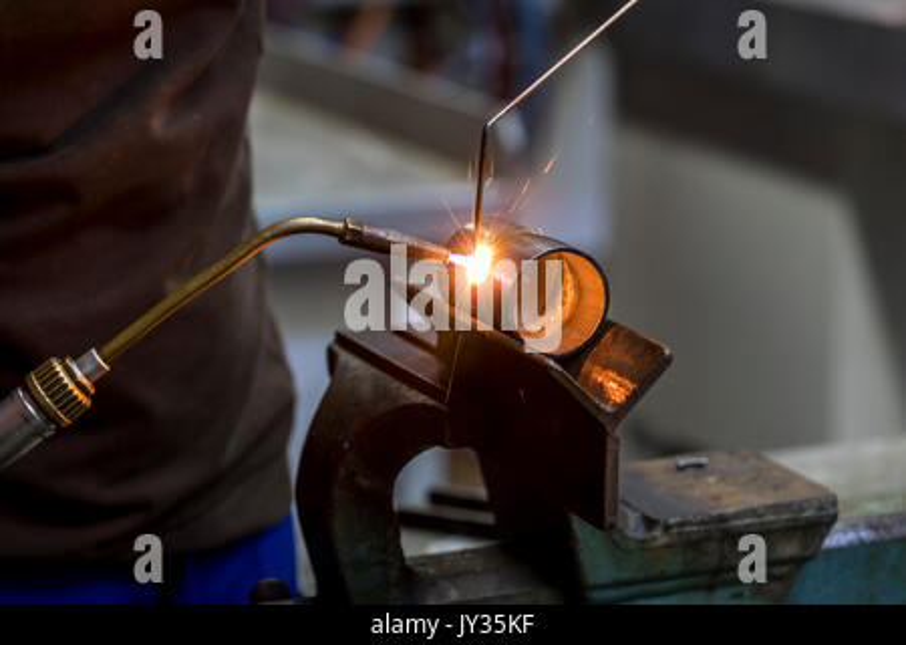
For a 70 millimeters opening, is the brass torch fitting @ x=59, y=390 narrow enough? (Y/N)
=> Y
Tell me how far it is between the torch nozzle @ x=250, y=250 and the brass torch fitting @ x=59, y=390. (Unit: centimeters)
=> about 10.7 centimeters
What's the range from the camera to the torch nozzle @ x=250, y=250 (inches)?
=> about 34.0 inches
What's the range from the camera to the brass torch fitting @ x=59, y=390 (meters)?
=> about 0.827 meters
